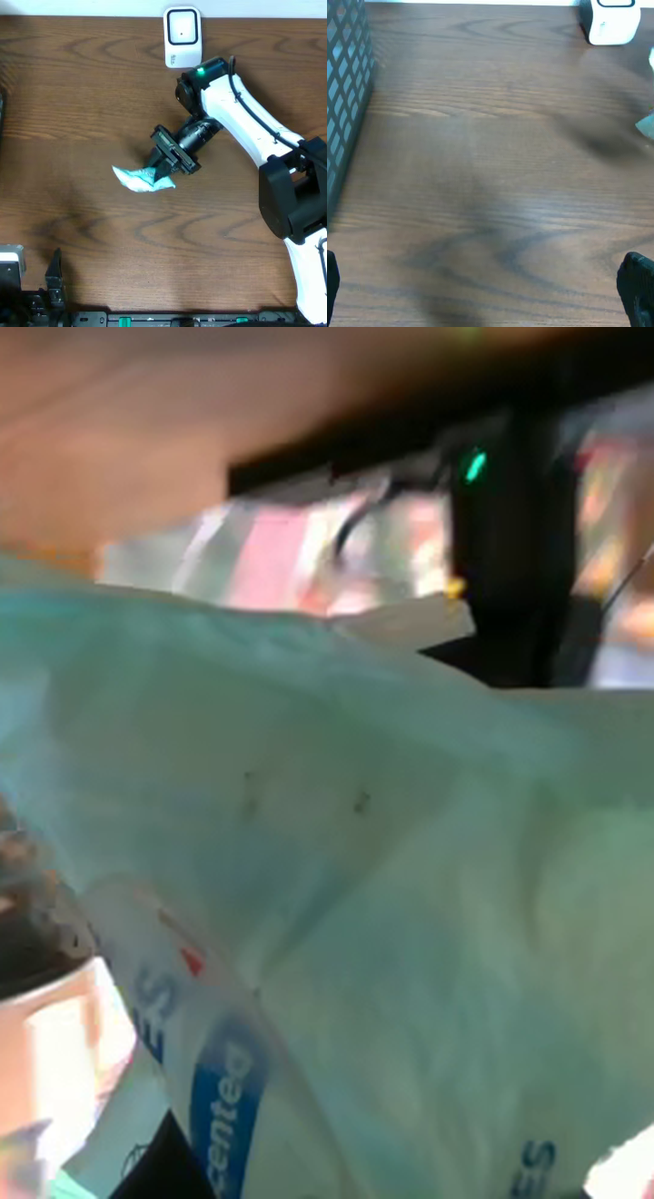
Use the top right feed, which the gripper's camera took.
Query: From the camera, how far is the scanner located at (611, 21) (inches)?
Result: 21.1
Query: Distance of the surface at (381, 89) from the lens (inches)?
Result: 18.6
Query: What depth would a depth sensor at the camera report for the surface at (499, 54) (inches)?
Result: 21.4
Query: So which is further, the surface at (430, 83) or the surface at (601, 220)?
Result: surface at (430, 83)
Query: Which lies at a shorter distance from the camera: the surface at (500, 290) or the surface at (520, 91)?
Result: surface at (500, 290)
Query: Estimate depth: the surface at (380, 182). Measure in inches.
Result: 14.7
